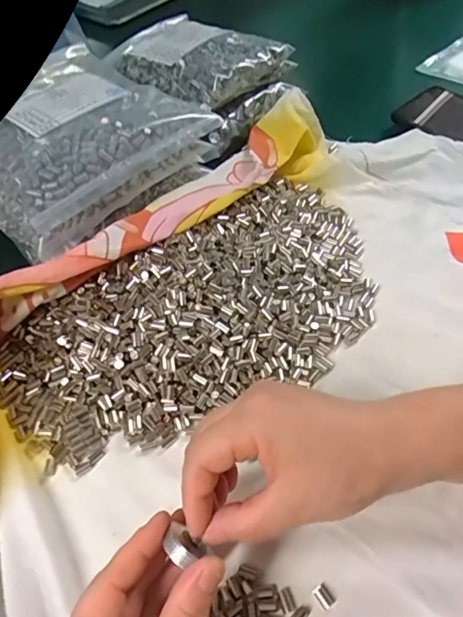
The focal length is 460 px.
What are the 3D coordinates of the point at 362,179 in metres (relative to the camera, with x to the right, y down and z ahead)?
(0.132, -0.130, 0.460)

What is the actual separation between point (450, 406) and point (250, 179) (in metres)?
0.270

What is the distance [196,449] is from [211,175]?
0.974ft

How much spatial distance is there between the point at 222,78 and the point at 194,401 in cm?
31.0

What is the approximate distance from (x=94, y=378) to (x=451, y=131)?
431 mm

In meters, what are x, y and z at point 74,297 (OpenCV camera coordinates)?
(-0.131, -0.009, 0.379)

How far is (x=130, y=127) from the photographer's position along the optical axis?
0.380 metres

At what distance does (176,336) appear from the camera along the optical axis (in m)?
0.337

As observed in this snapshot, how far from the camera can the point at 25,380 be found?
347 millimetres

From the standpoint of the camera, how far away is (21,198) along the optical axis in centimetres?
34.2

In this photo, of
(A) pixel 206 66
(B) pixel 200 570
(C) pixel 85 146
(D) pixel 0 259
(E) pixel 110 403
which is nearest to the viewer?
(B) pixel 200 570

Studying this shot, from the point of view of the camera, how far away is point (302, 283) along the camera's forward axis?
1.222ft

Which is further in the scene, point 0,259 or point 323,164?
point 0,259

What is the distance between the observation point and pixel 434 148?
18.53 inches

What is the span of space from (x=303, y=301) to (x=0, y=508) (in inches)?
9.96

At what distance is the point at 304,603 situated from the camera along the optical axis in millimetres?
248

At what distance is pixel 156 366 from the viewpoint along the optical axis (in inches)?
13.06

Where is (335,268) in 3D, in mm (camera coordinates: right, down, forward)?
(89, -34, 387)

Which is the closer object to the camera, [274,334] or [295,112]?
[274,334]

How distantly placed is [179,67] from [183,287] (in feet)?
0.789

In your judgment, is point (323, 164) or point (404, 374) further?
point (323, 164)

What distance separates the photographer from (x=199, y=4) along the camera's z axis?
93.0cm

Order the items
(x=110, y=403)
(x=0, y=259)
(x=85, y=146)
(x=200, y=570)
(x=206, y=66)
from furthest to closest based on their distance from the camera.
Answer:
(x=0, y=259)
(x=206, y=66)
(x=85, y=146)
(x=110, y=403)
(x=200, y=570)
